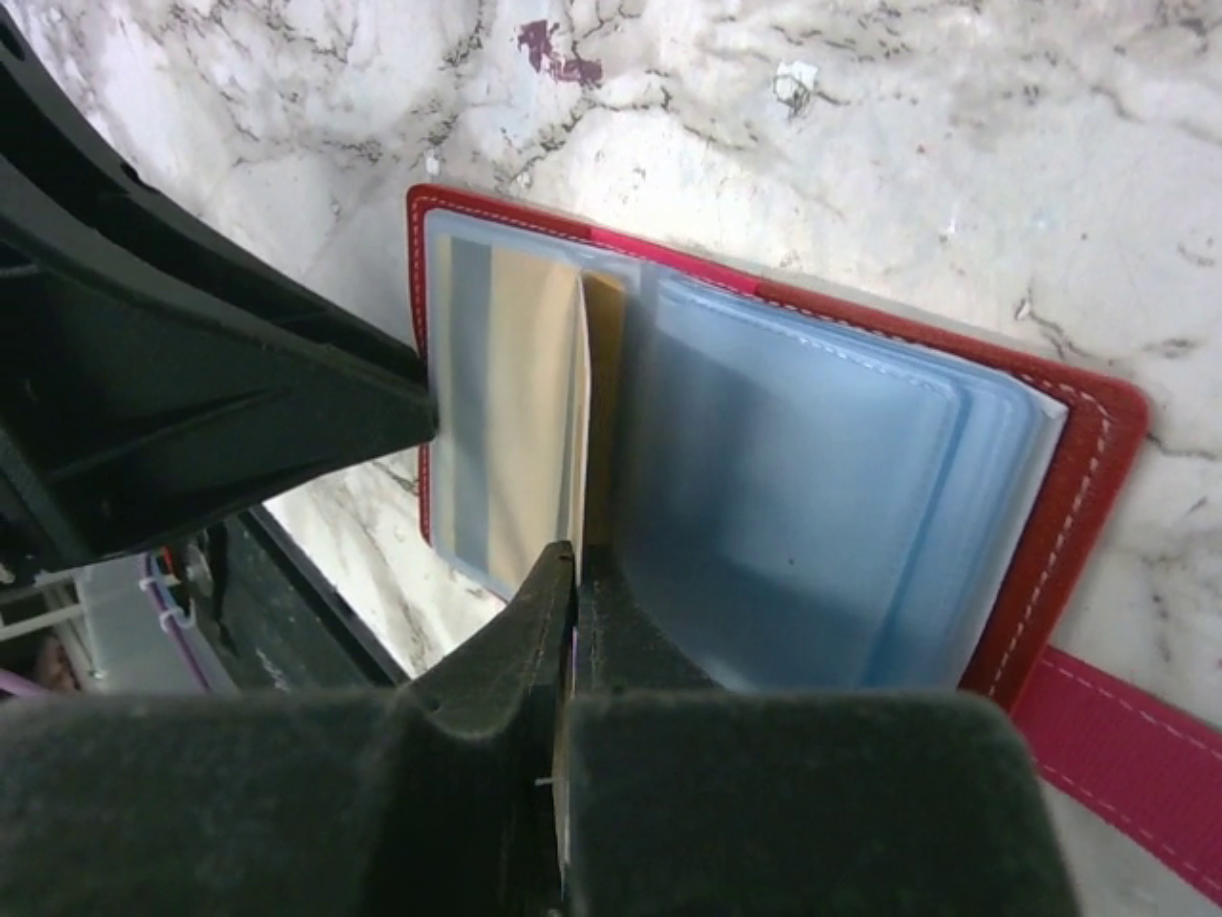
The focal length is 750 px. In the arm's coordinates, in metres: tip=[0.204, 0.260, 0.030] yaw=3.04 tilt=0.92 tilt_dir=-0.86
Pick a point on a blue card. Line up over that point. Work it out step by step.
Blue card: at (802, 516)
Where the gripper would land: (638, 540)
Gap right in the picture ≈ 0.039 m
Gap up in the picture ≈ 0.015 m
Picture right, in the arm's axes = (cos(yaw), sin(yaw)) = (cos(3.04), sin(3.04)) = (-0.995, 0.101)
Picture up, in the arm's axes = (-sin(yaw), cos(yaw)) = (-0.101, -0.995)
Move = gap right × picture right + gap up × picture up = 0.039 × (-0.995, 0.101) + 0.015 × (-0.101, -0.995) = (-0.040, -0.011) m
New position = tip + move = (0.204, 0.260) + (-0.040, -0.011) = (0.164, 0.249) m
Length of the move = √((-0.040)² + (-0.011)²) = 0.041 m
Lined up already (within 0.02 m)? 0.041 ≥ 0.02, so no
